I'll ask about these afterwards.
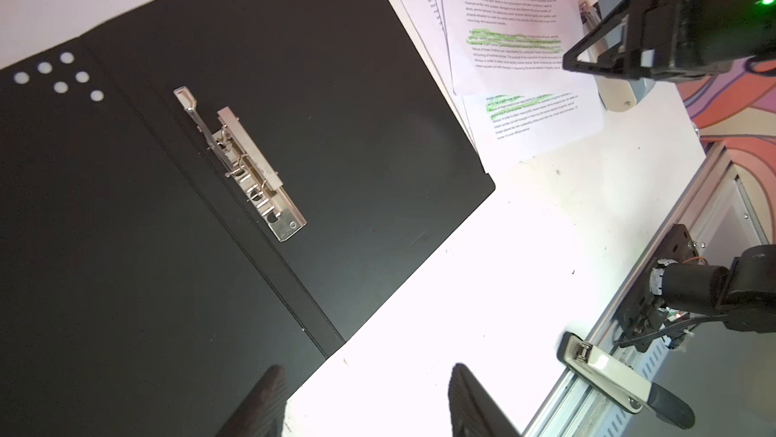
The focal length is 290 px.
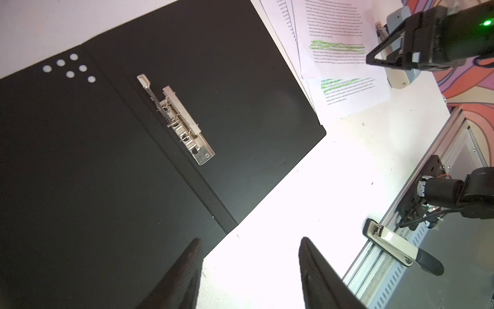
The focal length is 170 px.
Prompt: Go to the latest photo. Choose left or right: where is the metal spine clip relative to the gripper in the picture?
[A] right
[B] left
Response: B

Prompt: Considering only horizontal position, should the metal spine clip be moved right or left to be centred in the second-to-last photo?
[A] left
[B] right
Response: B

